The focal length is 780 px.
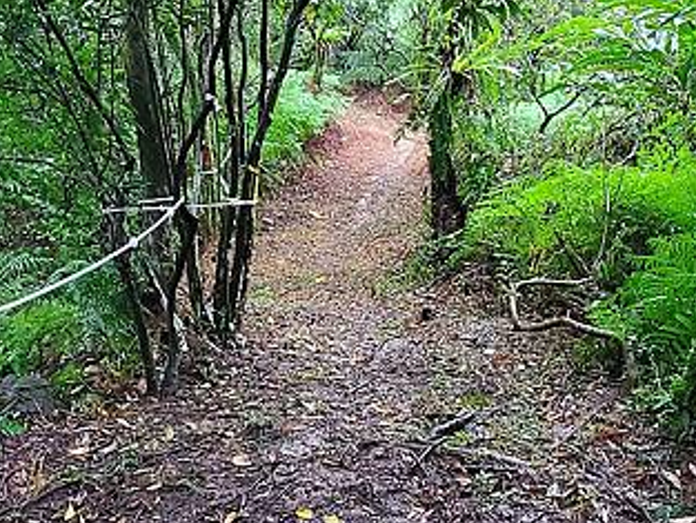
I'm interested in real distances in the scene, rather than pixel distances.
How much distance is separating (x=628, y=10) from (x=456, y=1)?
158cm

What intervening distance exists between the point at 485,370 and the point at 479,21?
5.39 feet

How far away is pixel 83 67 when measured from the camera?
3.32m

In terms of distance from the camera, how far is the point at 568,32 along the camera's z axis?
4319 millimetres

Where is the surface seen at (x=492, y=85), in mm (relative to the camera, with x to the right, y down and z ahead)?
(1105, -1345, 6160)

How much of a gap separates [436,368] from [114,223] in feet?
5.70

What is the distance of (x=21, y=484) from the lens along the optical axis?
111 inches

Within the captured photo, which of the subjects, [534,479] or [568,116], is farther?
[568,116]

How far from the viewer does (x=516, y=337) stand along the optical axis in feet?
14.3

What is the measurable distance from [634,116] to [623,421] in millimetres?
3045

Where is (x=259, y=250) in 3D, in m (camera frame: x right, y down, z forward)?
(-0.96, -0.11, 8.32)

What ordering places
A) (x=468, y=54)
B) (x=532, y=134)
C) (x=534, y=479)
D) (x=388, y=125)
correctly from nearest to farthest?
(x=534, y=479) → (x=468, y=54) → (x=532, y=134) → (x=388, y=125)

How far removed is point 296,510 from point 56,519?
0.82m

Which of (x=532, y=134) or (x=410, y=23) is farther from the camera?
(x=410, y=23)

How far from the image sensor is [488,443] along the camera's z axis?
117 inches

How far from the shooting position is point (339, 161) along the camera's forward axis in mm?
12518

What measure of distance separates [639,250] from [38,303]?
3335 millimetres

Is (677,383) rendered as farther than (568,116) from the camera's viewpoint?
No

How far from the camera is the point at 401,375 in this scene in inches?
153

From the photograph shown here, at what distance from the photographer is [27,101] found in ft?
10.9

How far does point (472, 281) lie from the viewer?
5.68m

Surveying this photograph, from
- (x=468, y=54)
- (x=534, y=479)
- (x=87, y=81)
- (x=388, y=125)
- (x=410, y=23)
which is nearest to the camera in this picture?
(x=534, y=479)

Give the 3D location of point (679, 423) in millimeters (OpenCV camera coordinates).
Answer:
(1175, 580, 2813)
